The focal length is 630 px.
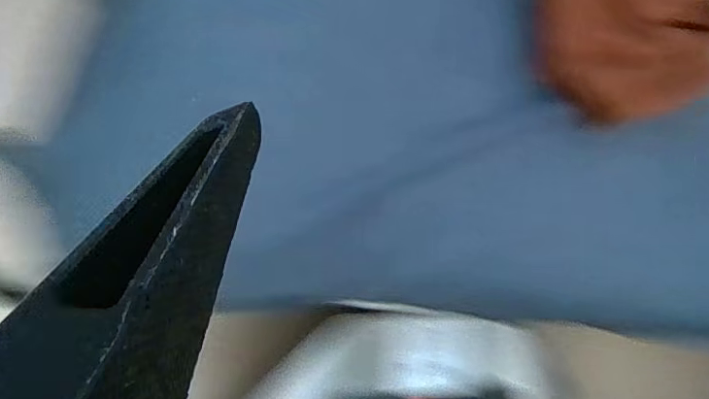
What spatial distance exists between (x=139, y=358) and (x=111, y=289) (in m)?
0.01

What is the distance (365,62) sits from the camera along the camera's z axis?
1.412ft

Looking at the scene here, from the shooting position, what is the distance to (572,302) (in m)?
0.50

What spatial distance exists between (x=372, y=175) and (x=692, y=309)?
1.083ft

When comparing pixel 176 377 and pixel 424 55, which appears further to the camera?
pixel 424 55

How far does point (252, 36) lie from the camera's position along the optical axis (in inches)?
16.10

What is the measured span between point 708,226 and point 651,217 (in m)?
0.07

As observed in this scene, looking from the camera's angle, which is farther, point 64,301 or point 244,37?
point 244,37

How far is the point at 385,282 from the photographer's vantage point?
46.2cm

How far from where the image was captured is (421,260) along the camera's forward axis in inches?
18.20

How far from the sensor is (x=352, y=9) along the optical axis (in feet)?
1.41

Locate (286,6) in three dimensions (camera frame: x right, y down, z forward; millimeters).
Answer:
(-43, -127, 415)

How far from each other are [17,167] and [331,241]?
193 mm

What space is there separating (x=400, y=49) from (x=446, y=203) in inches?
4.54

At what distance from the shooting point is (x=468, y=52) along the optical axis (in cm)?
45.3

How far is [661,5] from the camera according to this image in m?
0.47

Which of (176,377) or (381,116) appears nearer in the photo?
(176,377)

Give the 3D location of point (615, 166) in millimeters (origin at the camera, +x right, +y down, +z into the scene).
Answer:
(214, -26, 492)

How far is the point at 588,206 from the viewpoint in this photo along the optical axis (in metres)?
0.49

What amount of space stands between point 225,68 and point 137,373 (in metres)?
0.34

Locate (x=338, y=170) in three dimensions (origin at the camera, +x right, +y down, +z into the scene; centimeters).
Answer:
(-0.9, -2.0, 42.8)
